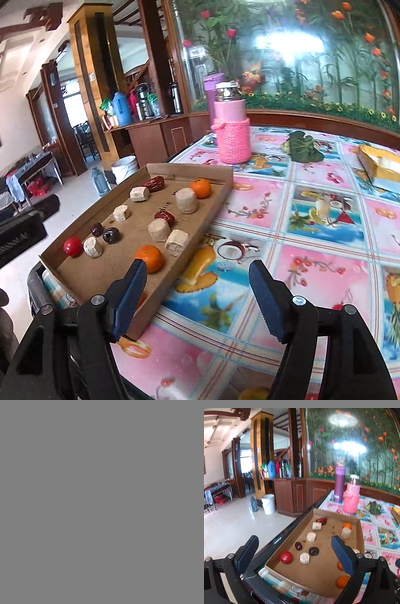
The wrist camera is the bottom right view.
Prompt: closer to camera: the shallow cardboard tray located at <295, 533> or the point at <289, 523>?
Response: The shallow cardboard tray located at <295, 533> sits closer.

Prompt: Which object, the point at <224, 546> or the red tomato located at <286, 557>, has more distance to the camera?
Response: The point at <224, 546> lies farther out.

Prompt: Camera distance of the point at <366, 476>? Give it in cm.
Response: It's about 112.9 cm away.

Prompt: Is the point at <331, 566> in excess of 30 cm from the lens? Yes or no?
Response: No

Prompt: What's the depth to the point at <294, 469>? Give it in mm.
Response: Somewhere near 1595 mm.

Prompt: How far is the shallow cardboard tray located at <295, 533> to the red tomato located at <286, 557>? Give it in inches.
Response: ~3.6 in

